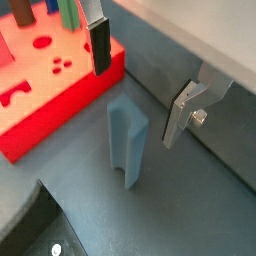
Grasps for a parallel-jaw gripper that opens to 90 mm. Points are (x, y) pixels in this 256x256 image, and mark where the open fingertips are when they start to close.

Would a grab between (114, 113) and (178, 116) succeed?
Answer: No

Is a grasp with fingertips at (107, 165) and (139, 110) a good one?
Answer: Yes

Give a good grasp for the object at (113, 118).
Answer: [[93, 120], [162, 155]]

